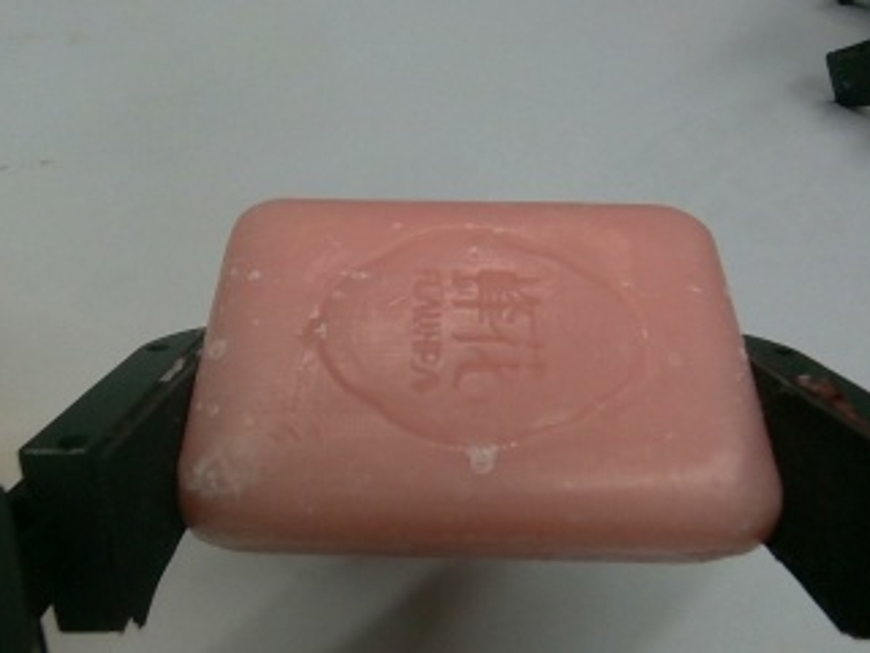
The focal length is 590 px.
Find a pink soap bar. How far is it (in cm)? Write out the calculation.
Position in the image: (477, 393)
Endpoints: (198, 373), (750, 385)
Apparent size = √((750 - 198)² + (385 - 373)²) = 552 px
Physical size ≈ 7.2 cm
Depth = focal length × physical size / apparent size = 590 × 7.2 / 552 = 7.7 cm
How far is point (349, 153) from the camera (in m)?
0.20
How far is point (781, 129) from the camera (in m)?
0.22
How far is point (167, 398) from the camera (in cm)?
7.4
